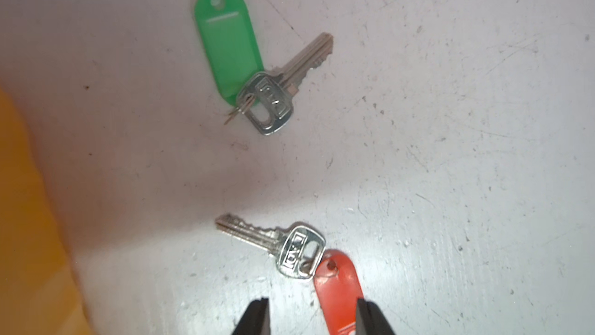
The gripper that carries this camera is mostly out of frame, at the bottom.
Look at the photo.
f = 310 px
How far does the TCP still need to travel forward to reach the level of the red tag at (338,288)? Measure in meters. approximately 0.045m
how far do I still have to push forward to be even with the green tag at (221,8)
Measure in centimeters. approximately 7.8cm
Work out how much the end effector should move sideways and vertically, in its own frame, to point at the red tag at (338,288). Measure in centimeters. right: 1.4cm / down: 4.2cm
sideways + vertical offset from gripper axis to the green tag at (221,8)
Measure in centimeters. left: 3.7cm / up: 7.7cm
